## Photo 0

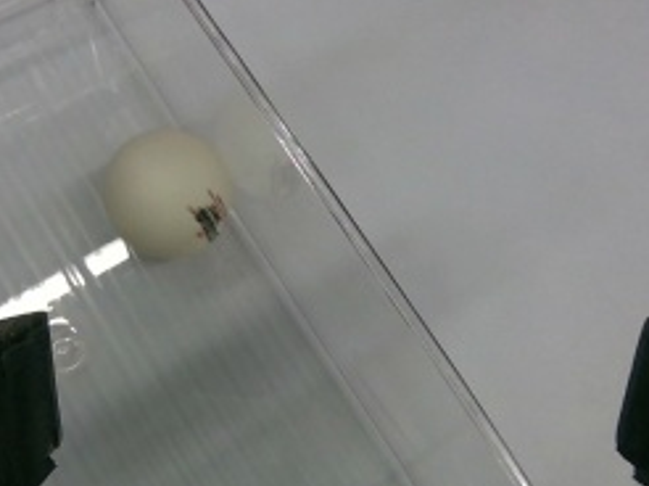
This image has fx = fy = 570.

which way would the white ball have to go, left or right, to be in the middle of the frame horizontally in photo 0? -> Right.
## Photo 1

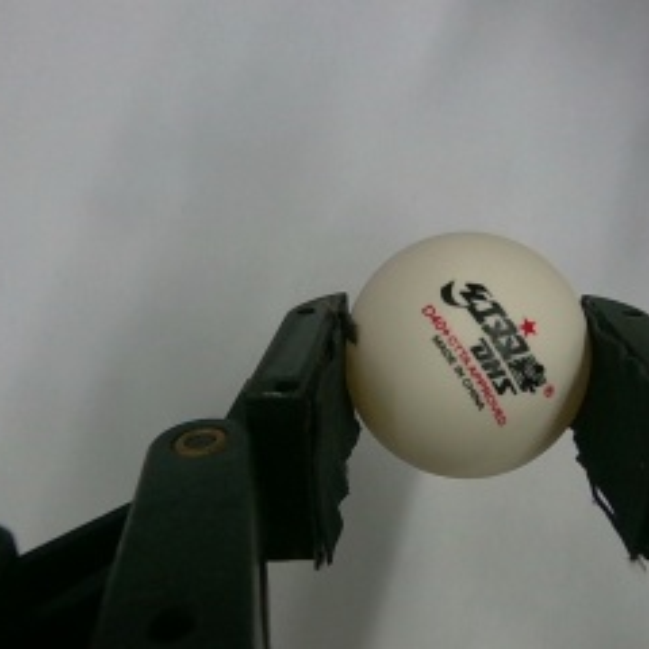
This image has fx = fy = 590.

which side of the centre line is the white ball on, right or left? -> Right.
